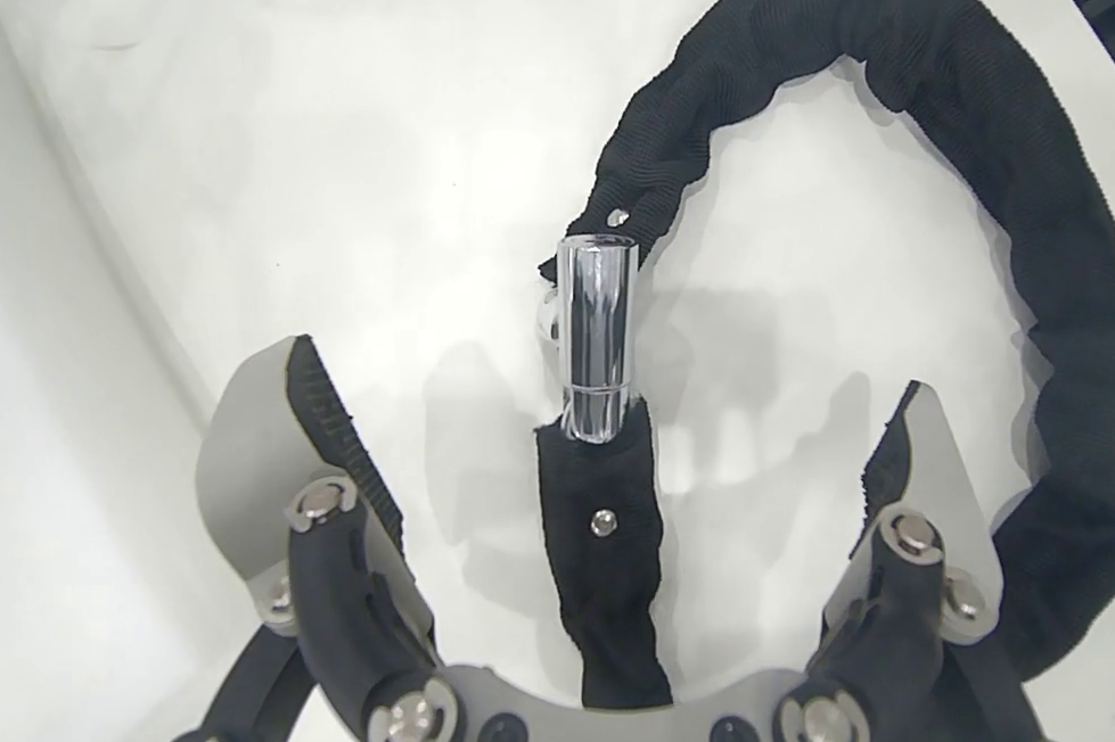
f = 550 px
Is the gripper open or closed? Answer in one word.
Open
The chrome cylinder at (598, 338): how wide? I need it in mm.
18 millimetres
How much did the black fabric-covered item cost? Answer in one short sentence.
The photo doesn't show what it cost.
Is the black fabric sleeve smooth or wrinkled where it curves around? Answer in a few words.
Wrinkled and bunched up
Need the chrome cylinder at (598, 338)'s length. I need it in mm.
50 millimetres
